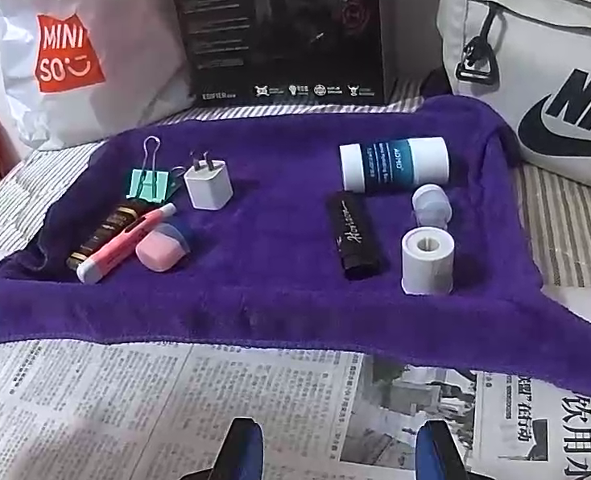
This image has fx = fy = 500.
What distance separates the point at (x=456, y=436) from the camera? Round it.
~21cm
The point at (x=395, y=235) is how far from the camera? Round it.
~32cm
Is the point at (x=579, y=233) nearer than 10cm to the camera or not? Return a boolean.
false
Find the depth of the point at (x=390, y=198). Round it.
~35cm
What depth does the camera see the point at (x=53, y=187) at? Round it.
~48cm
Tell me how far it is between the point at (x=579, y=233) and the point at (x=395, y=235). Round it.
~13cm
Find the depth of the point at (x=147, y=423). Round it.
~24cm
